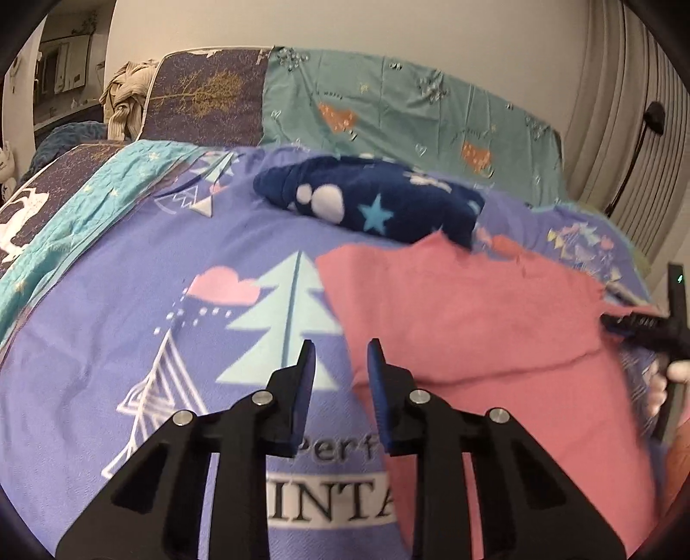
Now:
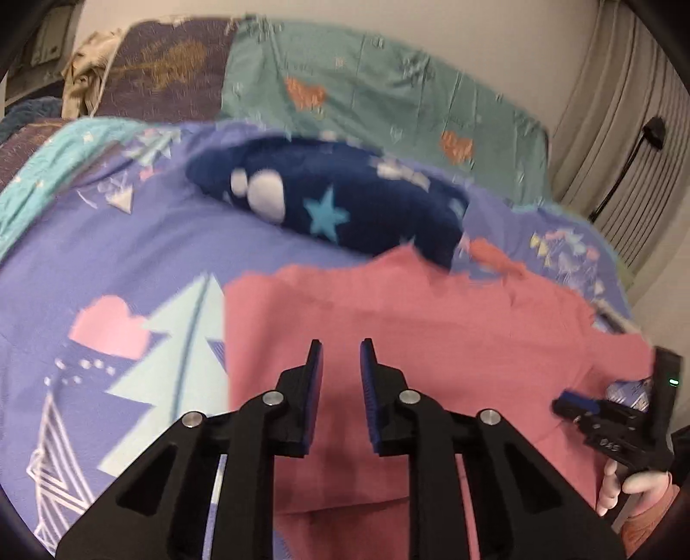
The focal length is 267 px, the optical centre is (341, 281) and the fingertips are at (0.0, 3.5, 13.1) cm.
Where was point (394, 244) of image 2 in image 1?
[427, 232]
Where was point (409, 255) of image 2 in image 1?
[439, 239]
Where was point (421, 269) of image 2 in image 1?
[449, 249]
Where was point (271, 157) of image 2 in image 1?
[330, 173]
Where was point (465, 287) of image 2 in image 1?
[484, 261]
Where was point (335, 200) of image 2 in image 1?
[382, 203]
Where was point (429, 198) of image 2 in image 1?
[450, 197]
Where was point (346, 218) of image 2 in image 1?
[391, 216]
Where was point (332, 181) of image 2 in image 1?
[380, 190]
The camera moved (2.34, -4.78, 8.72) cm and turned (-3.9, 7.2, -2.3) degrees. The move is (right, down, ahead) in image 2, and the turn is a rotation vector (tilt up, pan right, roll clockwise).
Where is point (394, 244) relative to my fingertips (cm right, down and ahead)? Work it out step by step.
In image 1: (427, 232)
Lens distortion: too large to triangulate
Depth ≈ 25.6 cm
Right of the camera = (x - centre x) × depth / focal length = (394 - 341) × 25.6 / 267 = 5.1 cm
Down from the camera = (y - centre y) × depth / focal length = (244 - 281) × 25.6 / 267 = -3.5 cm
From the fingertips = (right, down, depth) - fingertips = (5.1, -3.5, 25.6) - (0.0, 3.5, 13.1) = (5.1, -7.0, 12.5) cm
Would closing now pinch that exact spot? no
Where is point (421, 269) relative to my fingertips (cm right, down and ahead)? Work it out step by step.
In image 1: (449, 249)
Lens distortion: too large to triangulate
Depth ≈ 24.0 cm
Right of the camera ≈ 7.4 cm
Down from the camera ≈ -1.1 cm
From the fingertips = (right, down, depth) - fingertips = (7.4, -1.1, 24.0) - (0.0, 3.5, 13.1) = (7.4, -4.6, 10.9) cm
Would closing now pinch that exact spot? no
